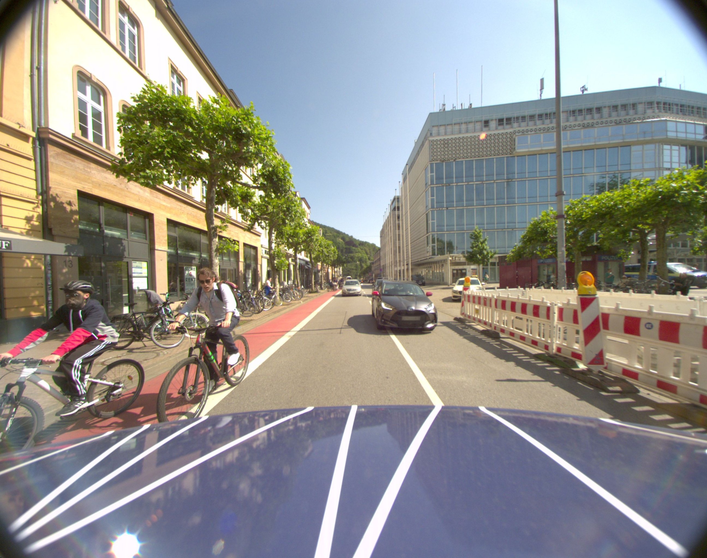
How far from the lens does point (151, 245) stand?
440 inches

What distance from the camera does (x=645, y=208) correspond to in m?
9.76

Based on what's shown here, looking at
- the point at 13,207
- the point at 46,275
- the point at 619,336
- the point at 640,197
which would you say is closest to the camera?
the point at 619,336

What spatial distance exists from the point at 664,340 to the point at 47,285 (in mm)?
13680

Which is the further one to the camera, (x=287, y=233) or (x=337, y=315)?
(x=287, y=233)

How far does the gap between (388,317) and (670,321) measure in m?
5.75

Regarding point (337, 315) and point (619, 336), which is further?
point (337, 315)

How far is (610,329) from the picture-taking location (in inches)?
148

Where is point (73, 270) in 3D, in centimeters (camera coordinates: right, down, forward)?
(-906, -35, 800)

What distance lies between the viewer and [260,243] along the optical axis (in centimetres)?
2401

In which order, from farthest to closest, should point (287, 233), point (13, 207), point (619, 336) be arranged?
1. point (287, 233)
2. point (13, 207)
3. point (619, 336)

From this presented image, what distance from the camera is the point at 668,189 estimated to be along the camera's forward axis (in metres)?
9.05

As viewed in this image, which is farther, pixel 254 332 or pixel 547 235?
pixel 547 235

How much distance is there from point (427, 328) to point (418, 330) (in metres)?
0.63

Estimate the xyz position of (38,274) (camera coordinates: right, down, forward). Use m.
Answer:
(-9.18, -0.21, 7.20)

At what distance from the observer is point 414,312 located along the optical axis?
740 centimetres

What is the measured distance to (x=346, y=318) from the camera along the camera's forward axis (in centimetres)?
1029

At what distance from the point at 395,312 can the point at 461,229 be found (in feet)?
135

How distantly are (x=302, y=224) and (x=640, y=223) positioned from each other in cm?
1694

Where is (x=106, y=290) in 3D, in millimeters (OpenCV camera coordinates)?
(-9096, 335, 9102)

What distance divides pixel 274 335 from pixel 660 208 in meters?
15.1

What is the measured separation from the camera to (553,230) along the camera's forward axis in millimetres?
13445

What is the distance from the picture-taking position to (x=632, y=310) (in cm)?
541
